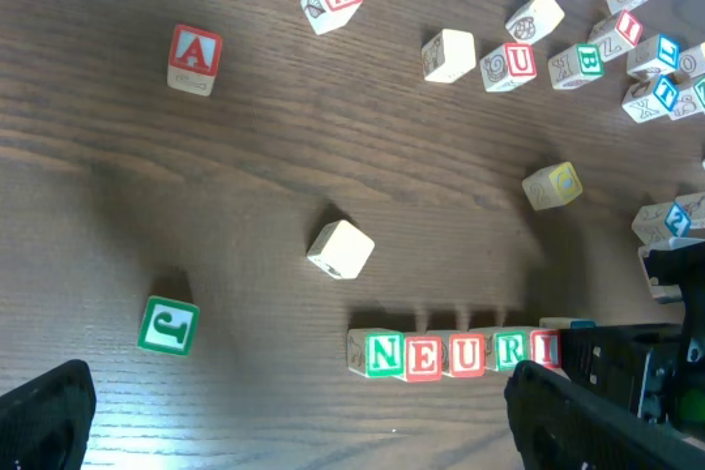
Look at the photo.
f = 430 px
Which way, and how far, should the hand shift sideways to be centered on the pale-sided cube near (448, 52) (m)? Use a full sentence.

The horizontal offset in the image from the tool tip to the pale-sided cube near (448, 52) is 0.120 meters right.

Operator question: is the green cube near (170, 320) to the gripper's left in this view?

yes

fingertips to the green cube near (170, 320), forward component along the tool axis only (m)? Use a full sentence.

To be level with the green cube near (170, 320), the gripper must still advance 0.130 meters.

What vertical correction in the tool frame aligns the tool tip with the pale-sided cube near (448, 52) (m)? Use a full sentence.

In the tool frame, the pale-sided cube near (448, 52)'s up/down displacement from the approach line is 0.055 meters up.

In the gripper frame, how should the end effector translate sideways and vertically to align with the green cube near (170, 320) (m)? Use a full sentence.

To center the green cube near (170, 320) on the tool axis, the gripper moves 0.073 meters left and 0.082 meters down.

